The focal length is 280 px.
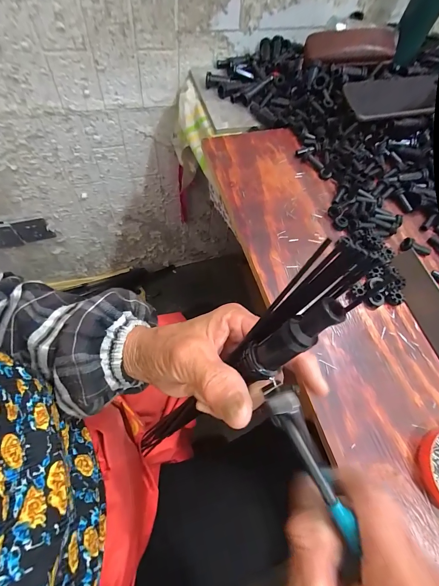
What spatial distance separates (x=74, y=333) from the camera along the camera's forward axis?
219 mm

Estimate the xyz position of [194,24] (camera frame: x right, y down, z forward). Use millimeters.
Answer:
(-47, -499, 522)

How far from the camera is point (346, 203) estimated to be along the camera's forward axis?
0.42 m

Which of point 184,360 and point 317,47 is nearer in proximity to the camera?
point 184,360

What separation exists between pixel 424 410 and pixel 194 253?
1.06m

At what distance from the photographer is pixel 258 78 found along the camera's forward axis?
0.53 metres

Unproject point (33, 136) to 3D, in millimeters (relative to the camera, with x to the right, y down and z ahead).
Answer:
(-403, -339, 610)

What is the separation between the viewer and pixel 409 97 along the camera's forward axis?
0.52 m

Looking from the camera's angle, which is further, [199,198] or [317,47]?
[199,198]

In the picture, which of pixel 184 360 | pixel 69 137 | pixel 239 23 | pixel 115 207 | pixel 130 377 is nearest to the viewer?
pixel 184 360

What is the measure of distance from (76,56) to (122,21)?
0.337 ft

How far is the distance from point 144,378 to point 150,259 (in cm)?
98.9

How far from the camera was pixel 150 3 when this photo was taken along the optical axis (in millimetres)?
478

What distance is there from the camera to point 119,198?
2.743 feet

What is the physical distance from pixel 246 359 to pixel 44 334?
0.18 metres

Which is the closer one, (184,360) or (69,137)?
(184,360)

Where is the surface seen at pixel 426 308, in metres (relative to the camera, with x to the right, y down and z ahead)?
(0.262, 0.020, 0.357)

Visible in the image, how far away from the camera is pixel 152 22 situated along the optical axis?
50.2 cm

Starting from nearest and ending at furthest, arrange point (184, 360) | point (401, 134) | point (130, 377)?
1. point (184, 360)
2. point (130, 377)
3. point (401, 134)

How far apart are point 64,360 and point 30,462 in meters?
0.07

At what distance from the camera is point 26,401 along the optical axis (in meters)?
0.20

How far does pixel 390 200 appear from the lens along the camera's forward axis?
426mm

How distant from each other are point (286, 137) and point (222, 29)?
25.9 cm
